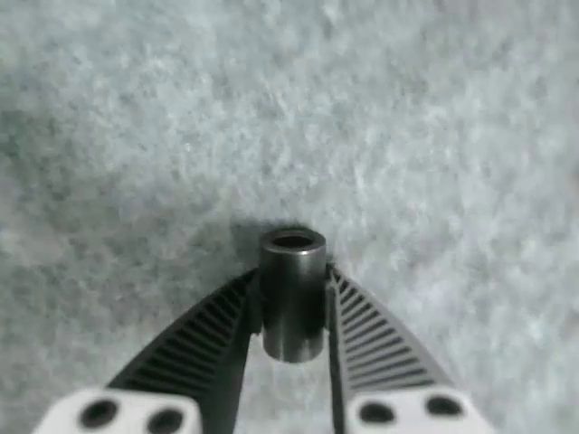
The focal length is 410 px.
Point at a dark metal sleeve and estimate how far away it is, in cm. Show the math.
Position in the image: (291, 293)
Opposite edges: (292, 225), (292, 363)
Apparent span = 363 − 225 = 138 px
Real span ≈ 3.8 cm
Distance = focal length × real span ÷ apparent span = 410 × 3.8 ÷ 138 = 11.3 cm
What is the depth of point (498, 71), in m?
0.096
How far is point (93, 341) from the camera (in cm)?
13.4
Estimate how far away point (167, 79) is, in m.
0.101
